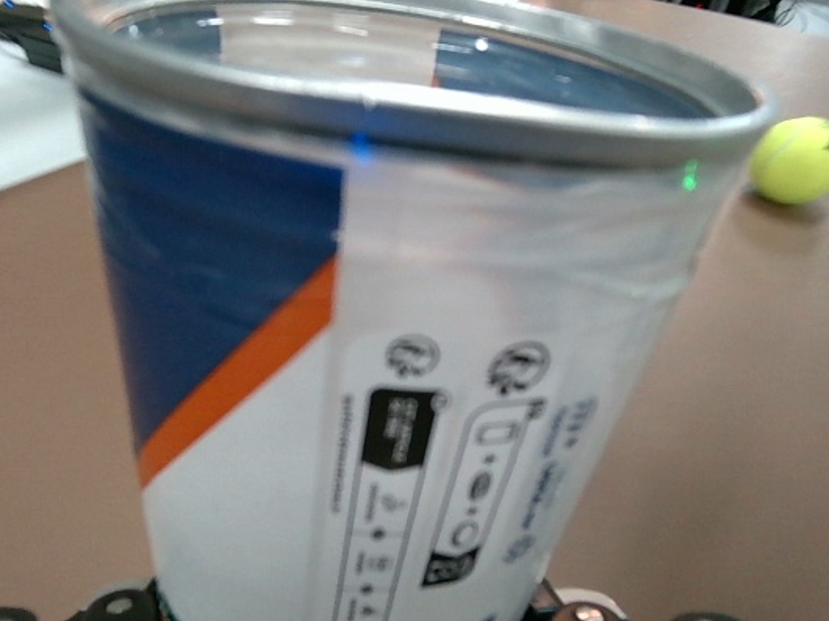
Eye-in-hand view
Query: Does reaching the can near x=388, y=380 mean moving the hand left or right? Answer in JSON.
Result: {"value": "right"}
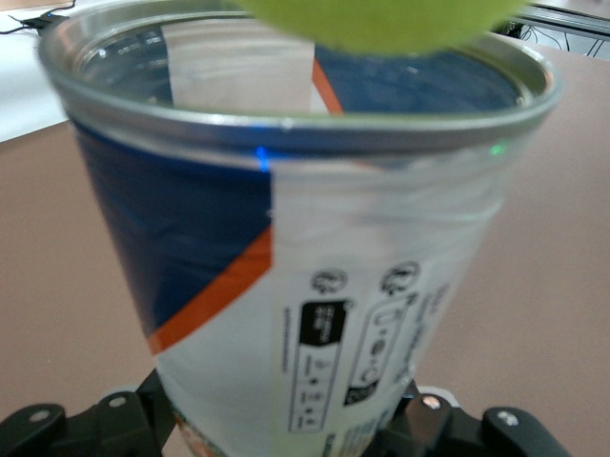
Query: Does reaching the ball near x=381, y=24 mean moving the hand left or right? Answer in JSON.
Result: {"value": "right"}
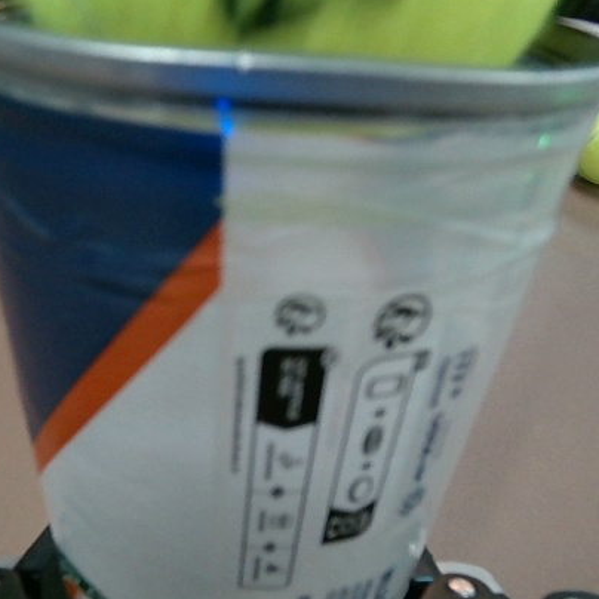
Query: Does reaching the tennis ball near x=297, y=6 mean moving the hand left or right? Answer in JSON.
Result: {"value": "right"}
